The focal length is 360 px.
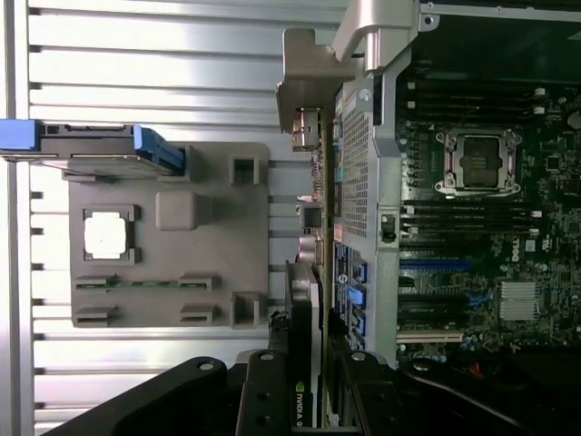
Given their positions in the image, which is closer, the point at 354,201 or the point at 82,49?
the point at 354,201

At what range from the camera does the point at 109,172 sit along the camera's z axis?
0.337m

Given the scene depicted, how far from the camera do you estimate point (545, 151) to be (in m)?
0.410

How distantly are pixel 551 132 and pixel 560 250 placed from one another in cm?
13.9

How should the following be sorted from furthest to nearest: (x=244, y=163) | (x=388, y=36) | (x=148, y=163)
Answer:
(x=244, y=163) > (x=148, y=163) > (x=388, y=36)

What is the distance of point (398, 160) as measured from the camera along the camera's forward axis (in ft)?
0.812

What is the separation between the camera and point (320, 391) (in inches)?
5.34

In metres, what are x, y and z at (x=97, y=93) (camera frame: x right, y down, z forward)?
(-0.215, -0.145, 0.397)

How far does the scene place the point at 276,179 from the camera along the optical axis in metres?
0.412

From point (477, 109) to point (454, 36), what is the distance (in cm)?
14.3

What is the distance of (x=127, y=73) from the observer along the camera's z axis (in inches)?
15.65

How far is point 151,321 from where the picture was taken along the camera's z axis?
1.321 ft

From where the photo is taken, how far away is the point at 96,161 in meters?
0.261

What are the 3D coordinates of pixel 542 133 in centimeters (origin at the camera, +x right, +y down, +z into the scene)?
(29.3, -10.3, 40.9)

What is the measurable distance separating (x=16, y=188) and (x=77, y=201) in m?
0.073

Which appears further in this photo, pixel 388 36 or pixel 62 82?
pixel 62 82

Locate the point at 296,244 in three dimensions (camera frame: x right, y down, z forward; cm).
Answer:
(0.8, 2.6, 41.6)

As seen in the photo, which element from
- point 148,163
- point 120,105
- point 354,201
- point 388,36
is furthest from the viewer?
point 120,105

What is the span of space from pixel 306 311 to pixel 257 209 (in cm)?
28.0

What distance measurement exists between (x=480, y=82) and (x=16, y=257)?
0.558 metres

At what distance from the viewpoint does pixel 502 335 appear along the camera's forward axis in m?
0.417

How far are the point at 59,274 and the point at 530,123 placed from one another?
0.566 meters

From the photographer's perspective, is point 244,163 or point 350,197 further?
point 244,163
